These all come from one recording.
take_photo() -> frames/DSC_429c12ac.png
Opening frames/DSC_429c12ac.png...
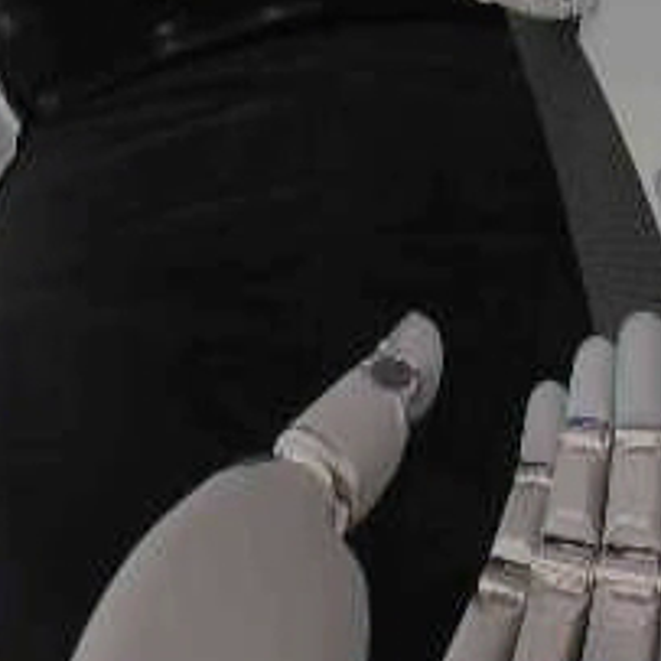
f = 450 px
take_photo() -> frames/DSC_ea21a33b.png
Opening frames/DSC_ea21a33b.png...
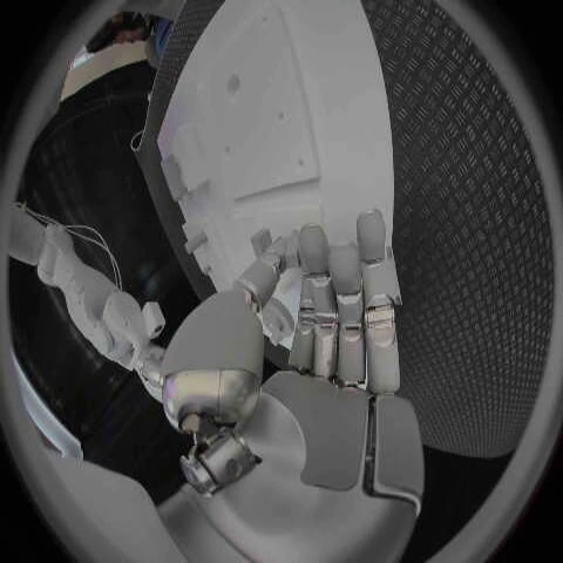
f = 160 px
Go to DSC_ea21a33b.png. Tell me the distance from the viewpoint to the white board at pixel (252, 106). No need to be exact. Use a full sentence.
Measured from the camera, the white board at pixel (252, 106) is 93 mm away.
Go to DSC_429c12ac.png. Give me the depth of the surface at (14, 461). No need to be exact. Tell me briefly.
The depth of the surface at (14, 461) is 817 mm.
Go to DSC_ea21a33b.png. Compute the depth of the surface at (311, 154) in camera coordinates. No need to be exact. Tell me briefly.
The surface at (311, 154) is at a depth of 91 mm.
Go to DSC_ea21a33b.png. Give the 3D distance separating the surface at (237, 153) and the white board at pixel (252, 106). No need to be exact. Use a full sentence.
The distance from the surface at (237, 153) to the white board at pixel (252, 106) is 39 mm.
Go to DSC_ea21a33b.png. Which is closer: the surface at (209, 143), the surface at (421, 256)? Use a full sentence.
Out of the surface at (209, 143) and the surface at (421, 256), closest to the camera is the surface at (421, 256).
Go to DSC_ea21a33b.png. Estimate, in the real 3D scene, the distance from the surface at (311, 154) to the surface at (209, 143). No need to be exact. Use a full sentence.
The 3D distance between the surface at (311, 154) and the surface at (209, 143) comes to 130 mm.
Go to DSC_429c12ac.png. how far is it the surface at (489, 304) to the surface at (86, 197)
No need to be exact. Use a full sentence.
The distance from the surface at (489, 304) to the surface at (86, 197) is 1192 mm.
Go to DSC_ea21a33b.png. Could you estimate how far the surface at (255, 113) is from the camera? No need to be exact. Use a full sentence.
The estimated depth of the surface at (255, 113) from the camera is 95 mm.
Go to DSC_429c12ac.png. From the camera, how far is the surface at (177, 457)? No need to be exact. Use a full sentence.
The surface at (177, 457) has a depth from the camera of 732 mm.
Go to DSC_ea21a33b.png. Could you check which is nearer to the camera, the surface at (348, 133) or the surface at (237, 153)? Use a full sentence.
Comparing the surface at (348, 133) with the surface at (237, 153), the nearer to the camera is the surface at (348, 133).
